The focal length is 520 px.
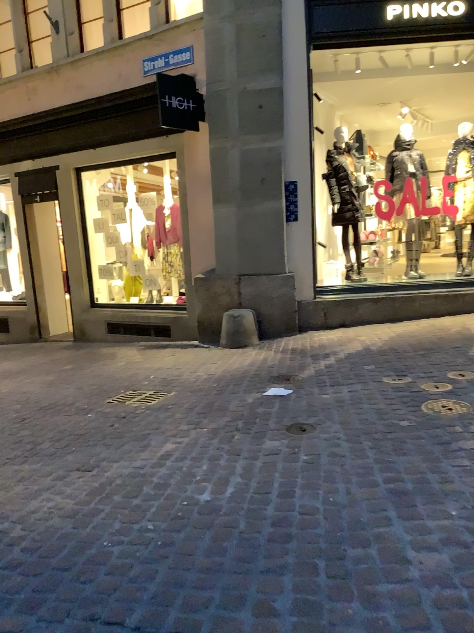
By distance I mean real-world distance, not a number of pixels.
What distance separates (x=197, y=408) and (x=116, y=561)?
6.14ft

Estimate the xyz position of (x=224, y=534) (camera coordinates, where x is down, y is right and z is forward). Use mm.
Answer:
(890, -45, 2082)

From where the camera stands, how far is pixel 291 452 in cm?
285

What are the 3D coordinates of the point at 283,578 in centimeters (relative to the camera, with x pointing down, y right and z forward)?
(91, 16, 177)

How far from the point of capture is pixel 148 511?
232 centimetres

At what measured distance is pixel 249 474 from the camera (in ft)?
8.60

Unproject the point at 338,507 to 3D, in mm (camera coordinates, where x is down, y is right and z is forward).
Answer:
(830, 431, 2209)

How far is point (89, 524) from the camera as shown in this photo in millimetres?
2256

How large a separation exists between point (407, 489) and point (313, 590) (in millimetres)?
785

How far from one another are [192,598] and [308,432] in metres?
1.52

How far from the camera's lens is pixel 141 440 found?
10.7 feet

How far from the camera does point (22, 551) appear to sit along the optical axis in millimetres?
2092

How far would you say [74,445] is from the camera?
129 inches

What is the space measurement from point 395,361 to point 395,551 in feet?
8.93

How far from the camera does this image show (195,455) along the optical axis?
2.95 m

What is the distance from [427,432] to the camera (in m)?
2.89
